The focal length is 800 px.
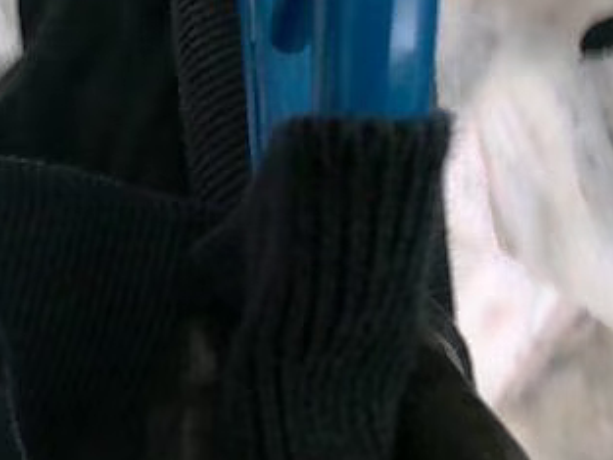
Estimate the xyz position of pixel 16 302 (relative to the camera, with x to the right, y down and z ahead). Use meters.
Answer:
(-0.035, 0.009, 0.091)

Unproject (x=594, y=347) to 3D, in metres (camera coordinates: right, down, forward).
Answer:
(0.361, 0.152, 1.065)

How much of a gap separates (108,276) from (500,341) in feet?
3.146

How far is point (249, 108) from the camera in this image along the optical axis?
0.303ft

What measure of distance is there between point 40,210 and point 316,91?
0.135 feet

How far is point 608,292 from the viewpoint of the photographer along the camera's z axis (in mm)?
1086

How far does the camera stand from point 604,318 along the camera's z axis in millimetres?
1077

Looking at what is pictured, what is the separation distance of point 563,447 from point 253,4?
1029 millimetres

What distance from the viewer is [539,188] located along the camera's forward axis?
1058 millimetres

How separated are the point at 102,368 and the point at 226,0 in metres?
0.050

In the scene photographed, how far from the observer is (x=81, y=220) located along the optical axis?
9.1cm

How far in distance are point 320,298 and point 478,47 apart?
1.032m

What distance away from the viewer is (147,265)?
0.296ft

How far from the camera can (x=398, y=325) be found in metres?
0.060

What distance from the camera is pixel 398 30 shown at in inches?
2.57

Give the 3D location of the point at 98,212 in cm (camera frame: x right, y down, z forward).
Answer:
(-2.4, -0.2, 9.1)

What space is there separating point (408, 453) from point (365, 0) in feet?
0.118

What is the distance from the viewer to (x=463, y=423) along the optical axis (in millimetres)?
66
